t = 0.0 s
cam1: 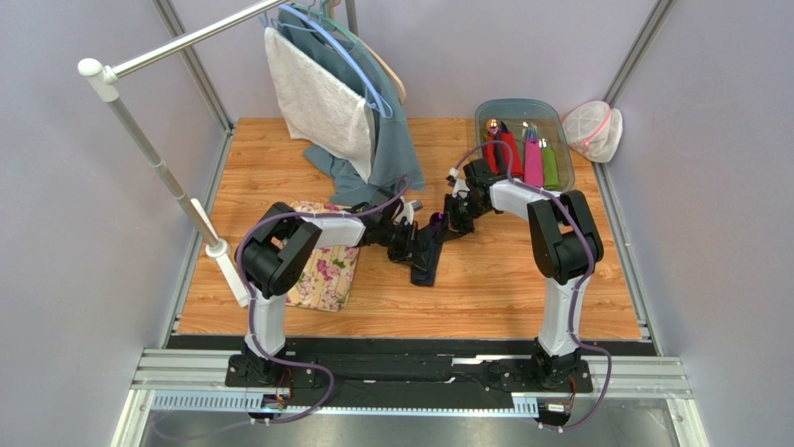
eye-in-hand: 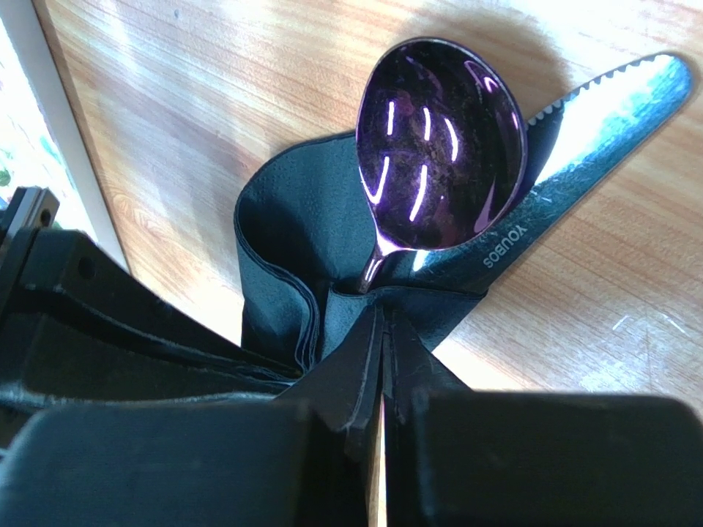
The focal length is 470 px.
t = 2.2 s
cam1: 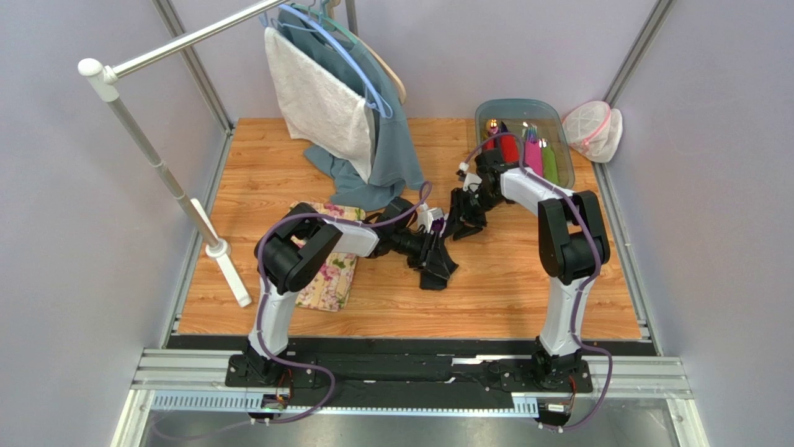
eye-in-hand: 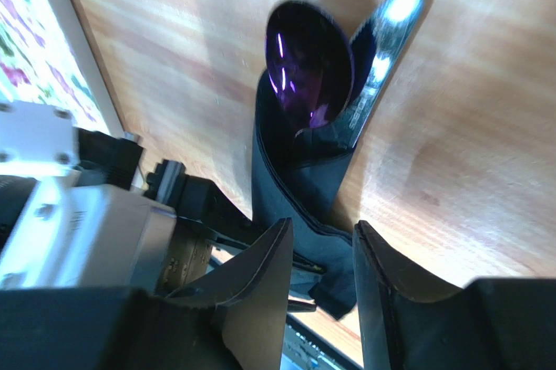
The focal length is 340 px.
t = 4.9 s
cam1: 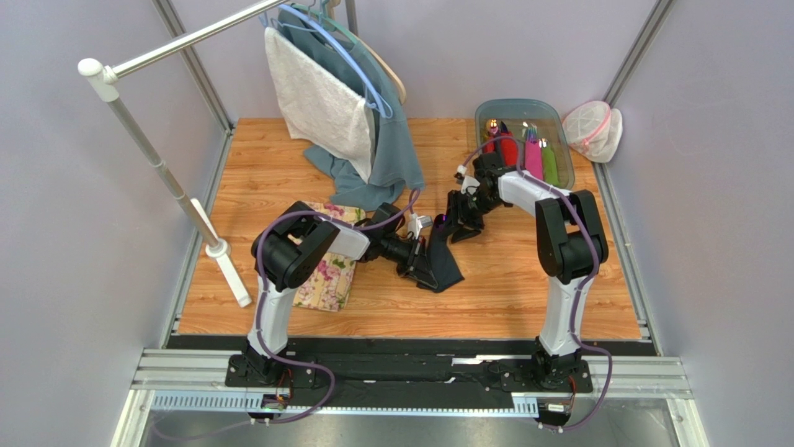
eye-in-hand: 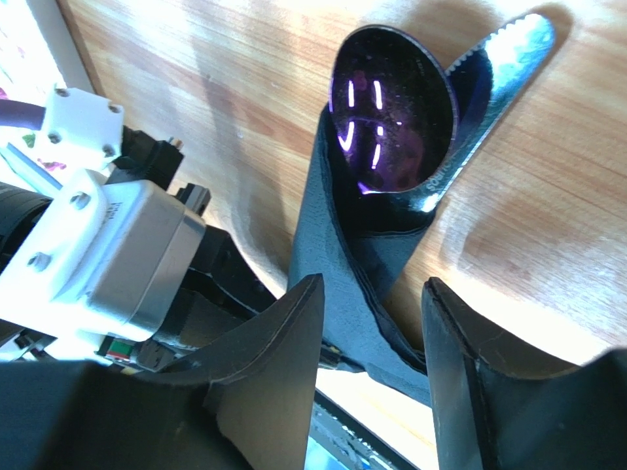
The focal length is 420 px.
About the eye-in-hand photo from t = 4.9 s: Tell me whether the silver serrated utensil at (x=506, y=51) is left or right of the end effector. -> Right
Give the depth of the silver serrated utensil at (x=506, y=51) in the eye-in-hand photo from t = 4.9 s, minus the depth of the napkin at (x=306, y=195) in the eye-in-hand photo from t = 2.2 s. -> -9.8cm
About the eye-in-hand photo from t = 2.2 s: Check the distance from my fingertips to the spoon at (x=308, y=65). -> 6.7cm
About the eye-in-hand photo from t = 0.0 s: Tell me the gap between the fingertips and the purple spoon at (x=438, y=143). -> 6.8cm
